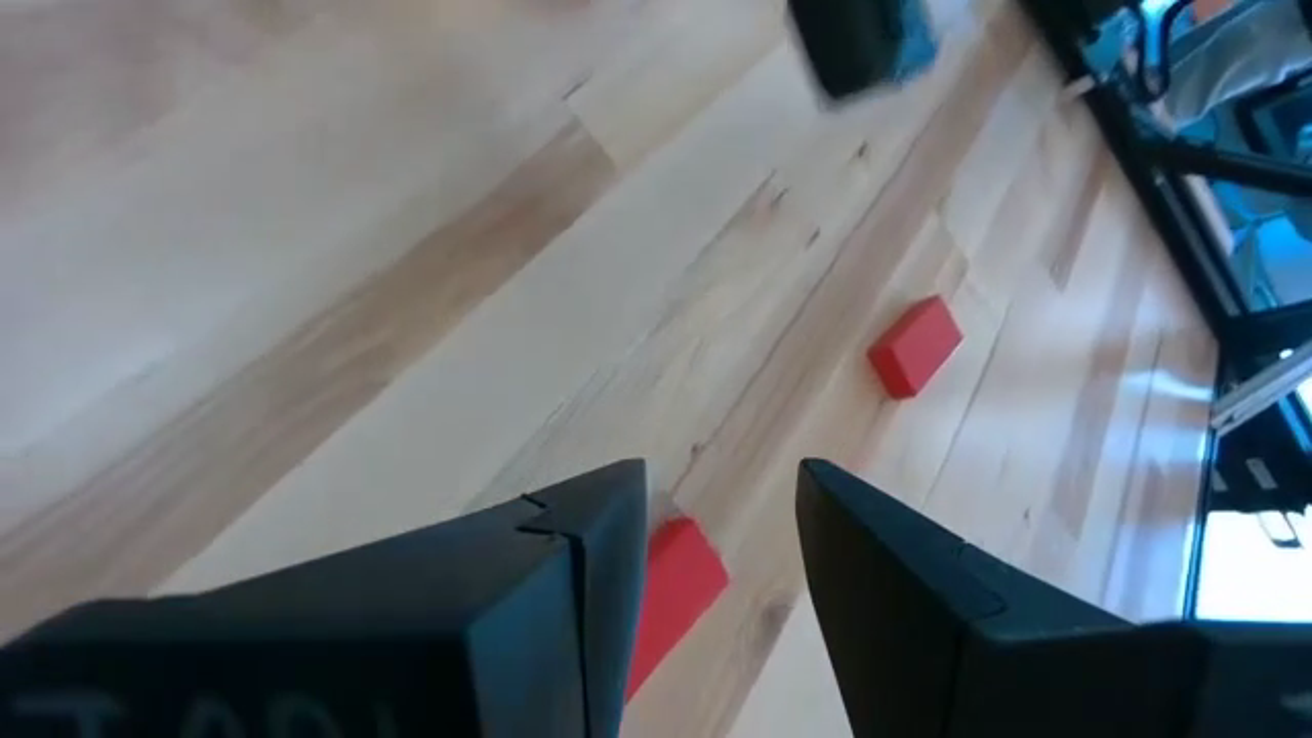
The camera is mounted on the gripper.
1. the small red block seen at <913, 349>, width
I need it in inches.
about 1.3 inches
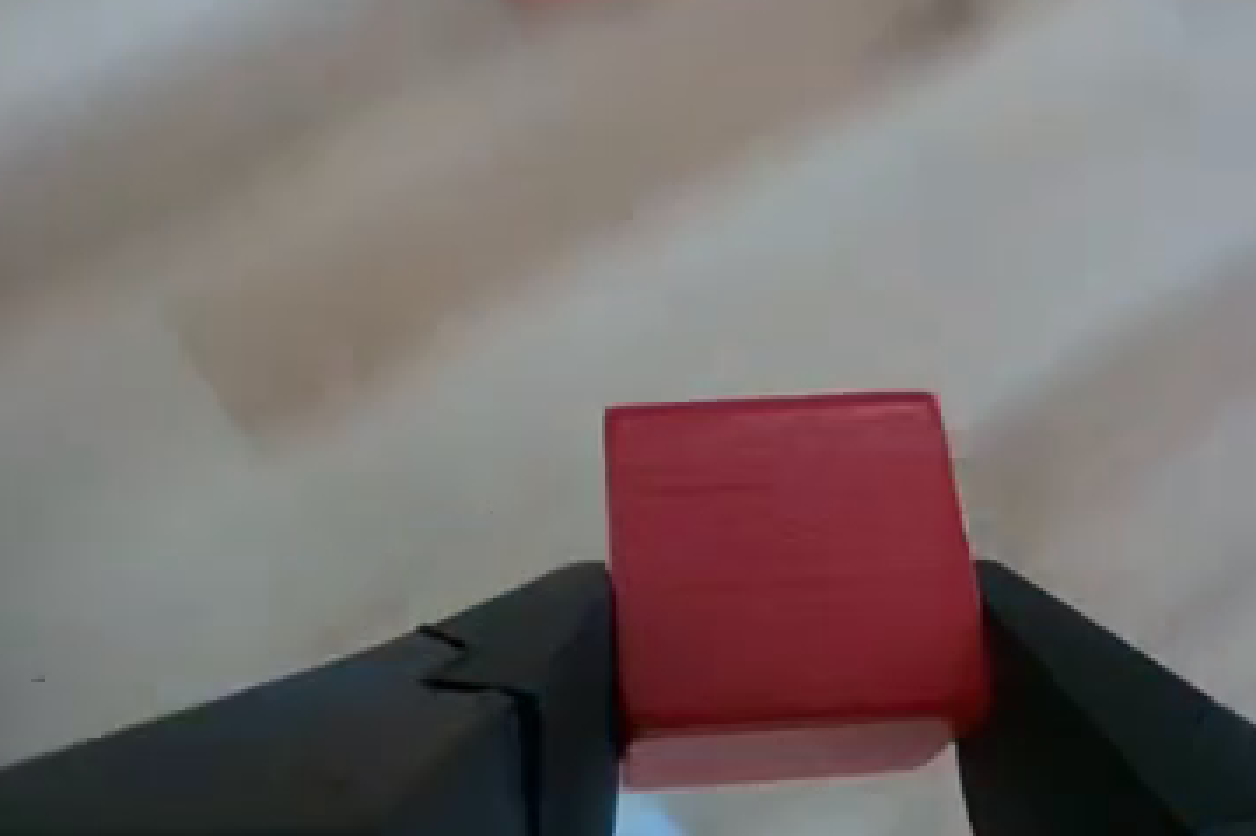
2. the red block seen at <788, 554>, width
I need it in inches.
about 1.1 inches
